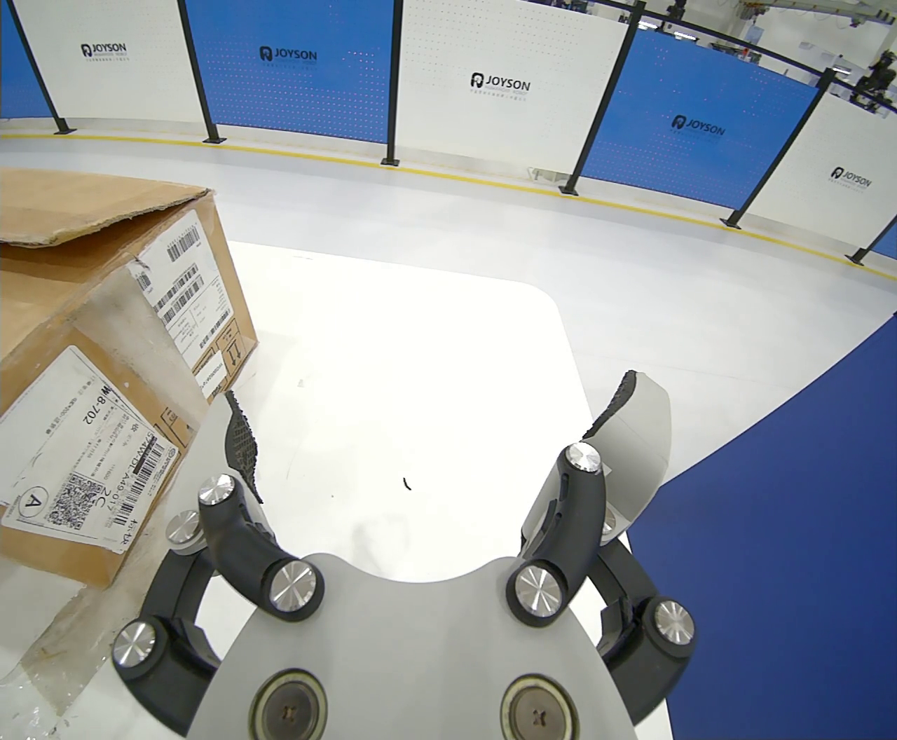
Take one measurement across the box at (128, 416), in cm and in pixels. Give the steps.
Physical span ≈ 25.7 cm
Edges: (128, 178), (128, 546)
Span in pixels = 546 - 178 = 368 px
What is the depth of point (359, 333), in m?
0.393
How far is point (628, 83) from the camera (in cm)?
209.7
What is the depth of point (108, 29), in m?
2.133
